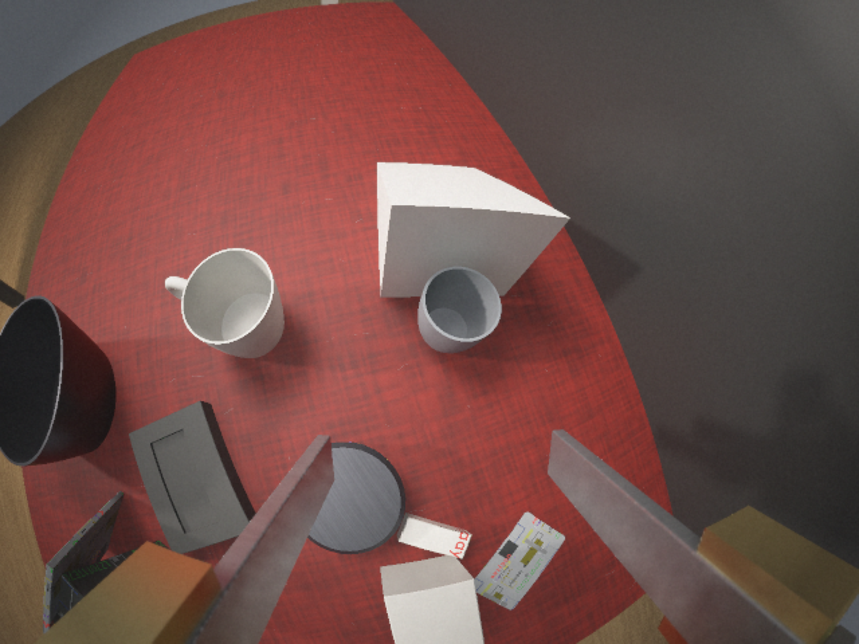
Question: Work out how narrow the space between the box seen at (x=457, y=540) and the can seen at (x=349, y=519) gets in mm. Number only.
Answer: 6

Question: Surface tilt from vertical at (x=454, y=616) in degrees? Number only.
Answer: 90

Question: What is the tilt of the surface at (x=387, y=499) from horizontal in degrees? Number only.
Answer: 0

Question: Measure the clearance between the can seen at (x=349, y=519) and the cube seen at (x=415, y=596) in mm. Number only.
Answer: 26

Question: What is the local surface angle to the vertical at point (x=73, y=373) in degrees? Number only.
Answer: 7

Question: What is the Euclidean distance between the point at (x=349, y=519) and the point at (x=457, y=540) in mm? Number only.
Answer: 85

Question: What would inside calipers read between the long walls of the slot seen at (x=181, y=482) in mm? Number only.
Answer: 39

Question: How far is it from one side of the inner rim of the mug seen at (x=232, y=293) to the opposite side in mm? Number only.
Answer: 72

